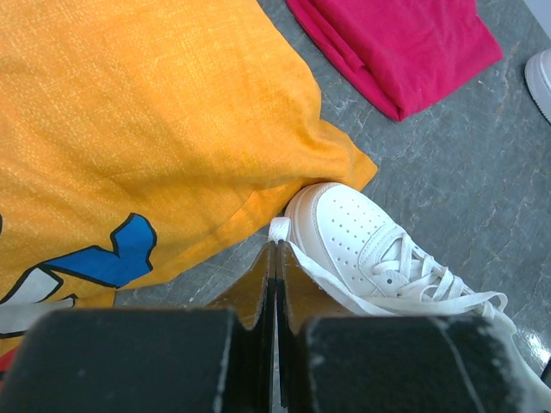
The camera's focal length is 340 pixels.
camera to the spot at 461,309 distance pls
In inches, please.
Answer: Depth: 10.1 inches.
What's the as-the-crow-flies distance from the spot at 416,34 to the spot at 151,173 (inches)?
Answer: Around 16.1 inches, point to point.
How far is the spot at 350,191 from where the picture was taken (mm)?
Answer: It's about 304 millimetres away.
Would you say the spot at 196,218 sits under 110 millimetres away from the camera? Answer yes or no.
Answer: no
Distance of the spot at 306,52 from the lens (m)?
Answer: I'd say 0.386 metres.
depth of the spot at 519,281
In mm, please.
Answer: Estimated at 424 millimetres.
